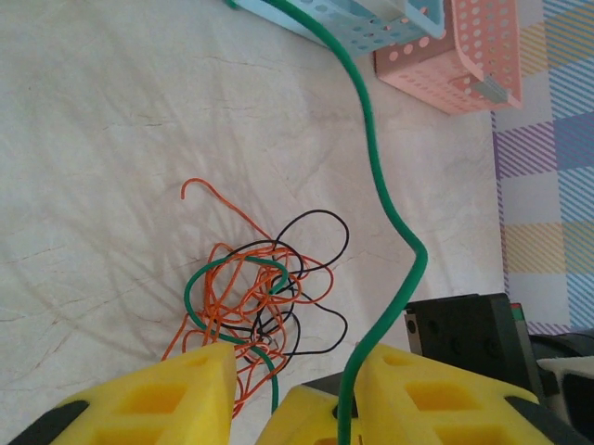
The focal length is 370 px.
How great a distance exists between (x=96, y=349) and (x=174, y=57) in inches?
6.44

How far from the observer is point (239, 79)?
24.4 centimetres

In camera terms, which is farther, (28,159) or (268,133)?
(268,133)

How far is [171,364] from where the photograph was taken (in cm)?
7.7

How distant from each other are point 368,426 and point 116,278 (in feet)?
0.476

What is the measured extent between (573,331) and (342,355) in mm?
531

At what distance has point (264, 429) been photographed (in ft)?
0.392

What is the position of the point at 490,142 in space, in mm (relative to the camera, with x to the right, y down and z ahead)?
(332, -136, 605)

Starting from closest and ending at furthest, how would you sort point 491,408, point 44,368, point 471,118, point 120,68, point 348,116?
point 491,408 → point 44,368 → point 120,68 → point 348,116 → point 471,118

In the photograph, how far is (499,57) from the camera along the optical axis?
0.455m

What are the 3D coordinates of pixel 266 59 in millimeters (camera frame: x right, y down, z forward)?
(-18, -119, 262)

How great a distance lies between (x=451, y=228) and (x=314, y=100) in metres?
0.279

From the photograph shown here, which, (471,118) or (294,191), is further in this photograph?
(471,118)

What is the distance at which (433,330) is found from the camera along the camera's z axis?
140 millimetres

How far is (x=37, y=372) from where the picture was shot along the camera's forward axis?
6.15 inches

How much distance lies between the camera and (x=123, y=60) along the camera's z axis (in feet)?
0.625

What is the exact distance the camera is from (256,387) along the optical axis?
227mm

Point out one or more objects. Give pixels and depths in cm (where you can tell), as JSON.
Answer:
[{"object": "table", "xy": [93, 139], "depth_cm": 17.8}, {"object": "green wire", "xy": [376, 167]}, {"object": "cables", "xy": [251, 296]}]
